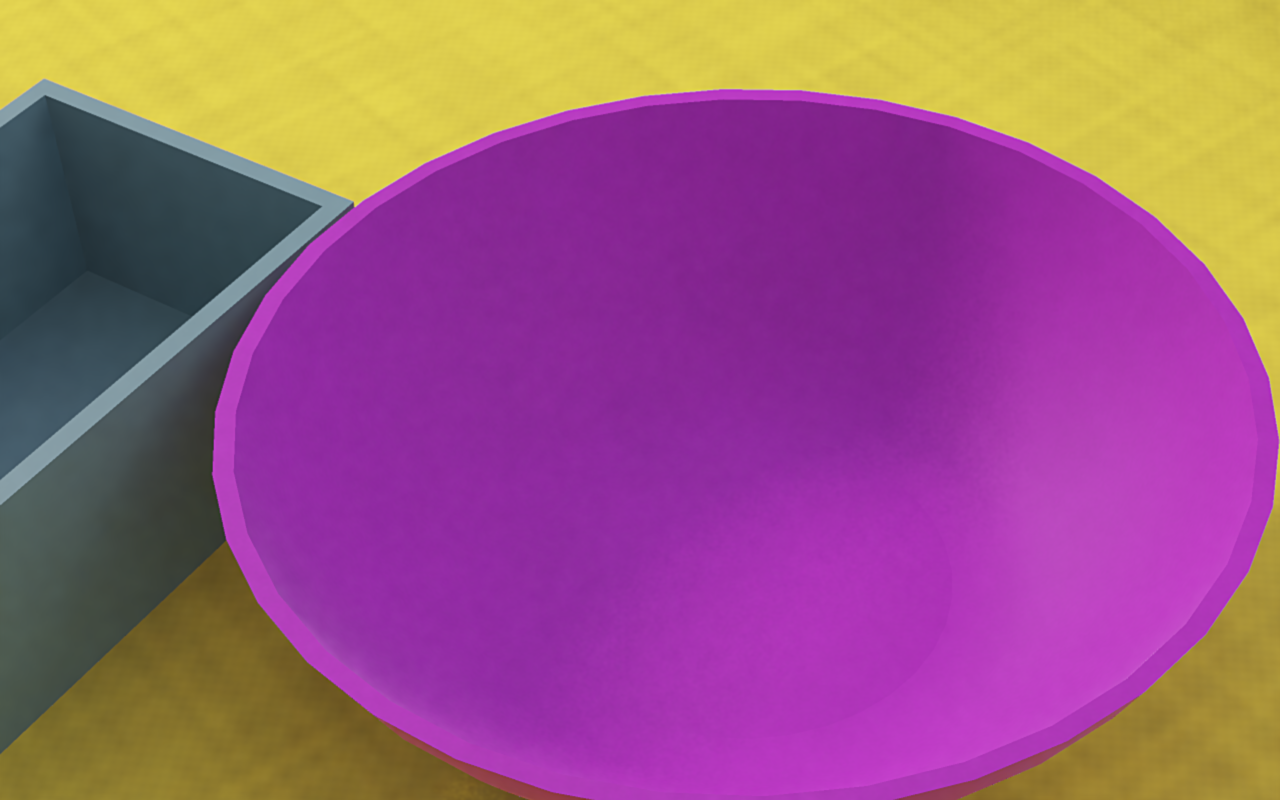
Give the depth of the bowl at x=745, y=452 relative to the camera. Report lengths in m.
about 0.408 m
Which is further off, the point at x=511, y=711 or the point at x=159, y=94?
the point at x=159, y=94
Work out how far the point at x=72, y=491 is from the camera's viewpoint. Report lengths in m.
about 0.363 m
Please determine how far apart the point at x=72, y=491 and the bowl at x=745, y=452 are. Report lengths in m.
about 0.111 m
The point at x=498, y=326 is how far from the camera? Report lengths in m.
about 0.410 m
i need the depth for the point at x=123, y=360
Report lengths in m.
about 0.432 m
I want to know how far the point at x=1017, y=326 is from the camera. Report lengths in m.
about 0.403 m
Quick check: how far is the point at x=1017, y=326 from the point at x=720, y=575? Report lengths in m.
about 0.065 m
